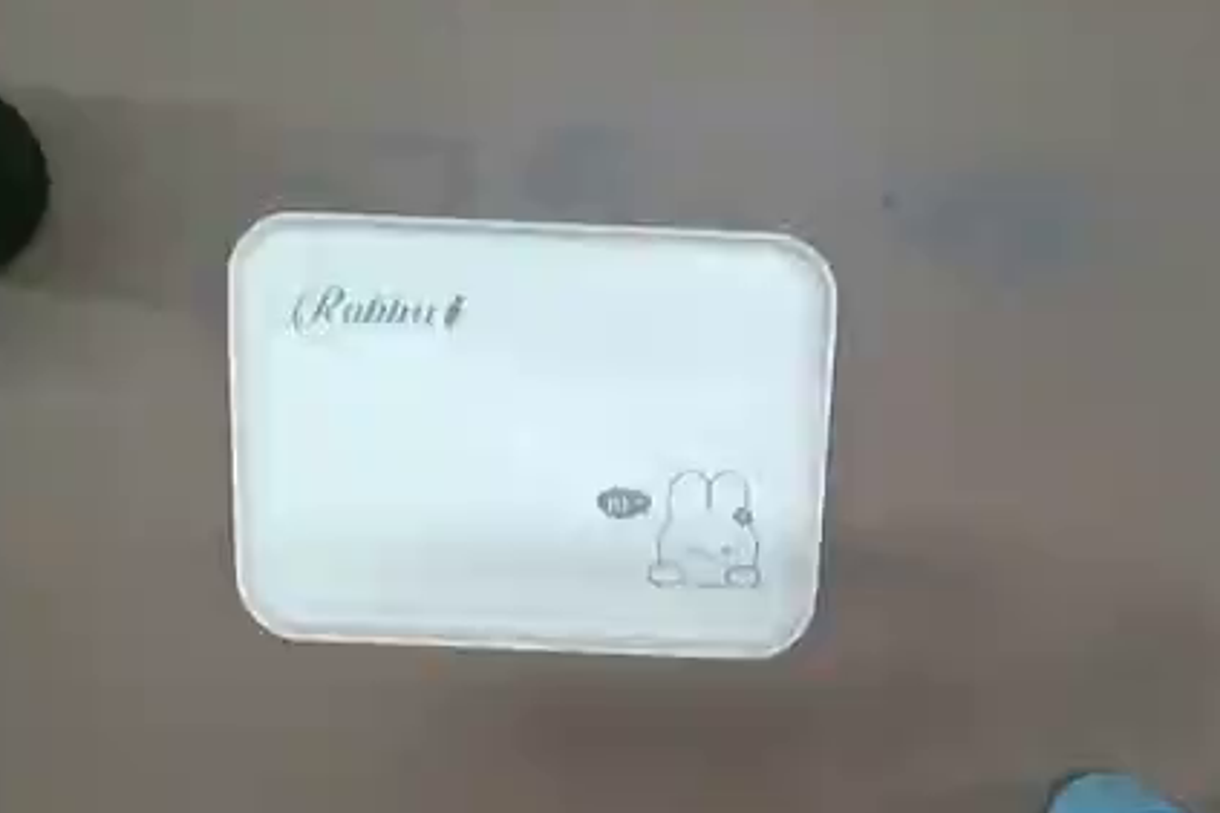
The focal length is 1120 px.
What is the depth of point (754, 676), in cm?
61.4
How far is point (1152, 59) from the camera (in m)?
0.551
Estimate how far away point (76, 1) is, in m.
0.543
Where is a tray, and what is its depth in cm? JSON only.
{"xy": [535, 428], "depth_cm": 58.5}
